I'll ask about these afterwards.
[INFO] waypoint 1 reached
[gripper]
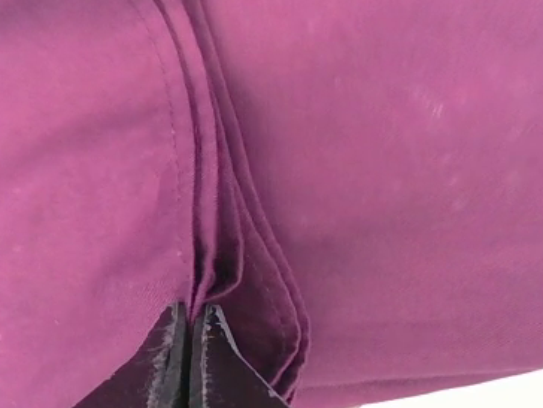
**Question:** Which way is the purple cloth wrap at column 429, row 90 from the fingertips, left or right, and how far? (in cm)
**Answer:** 6.2 centimeters right to line up with the purple cloth wrap at column 429, row 90.

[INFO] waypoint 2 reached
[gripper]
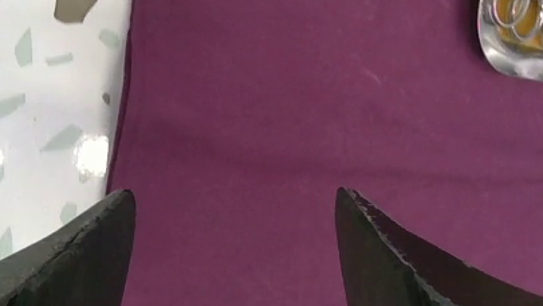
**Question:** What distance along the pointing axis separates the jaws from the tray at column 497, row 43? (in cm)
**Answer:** About 13.1 centimeters, forward only.

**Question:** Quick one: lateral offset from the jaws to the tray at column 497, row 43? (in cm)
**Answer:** 13.5 centimeters right, more or less.

